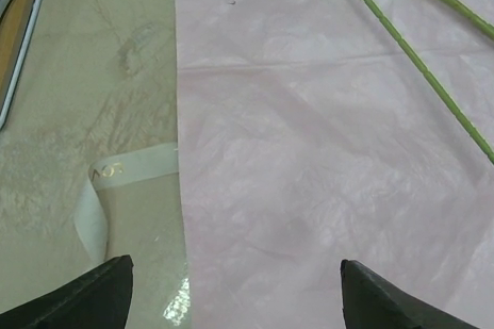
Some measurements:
- From the wrist camera view, is the green stem at x=489, y=30 on the gripper's left side? (yes/no)
= no
- I need the approach-axis distance from the fingertips to the leafy rose stem at x=417, y=62. Give it in cm. Leave out the unit.
= 19.4
- Determine whether the leafy rose stem at x=417, y=62 is positioned to the right of the gripper in the frame. (yes/no)
= yes
- Along the approach direction, how far is the green stem at x=489, y=30 past the fingertips? Give it in cm. Leave out the unit.
= 21.6
